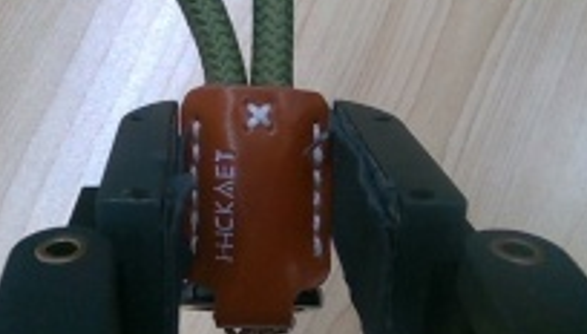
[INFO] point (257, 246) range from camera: 0.10 meters
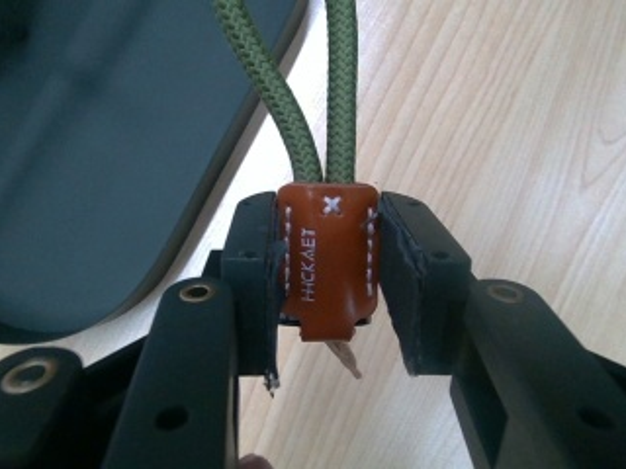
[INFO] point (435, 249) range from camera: 0.08 meters
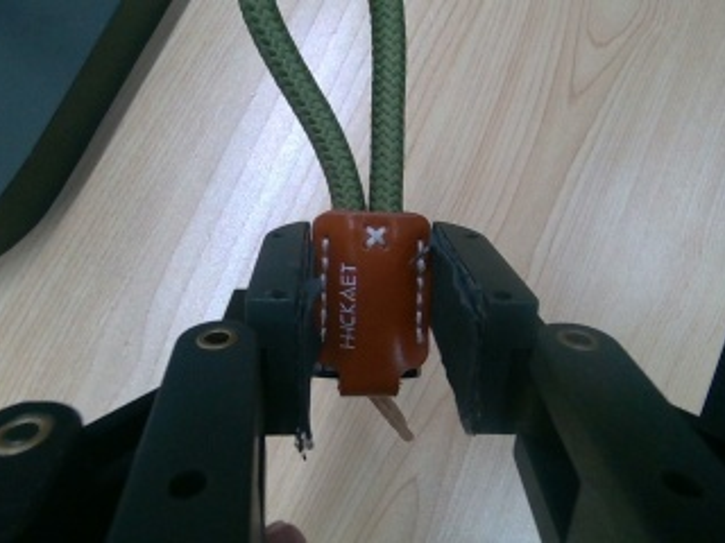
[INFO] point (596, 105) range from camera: 0.22 meters
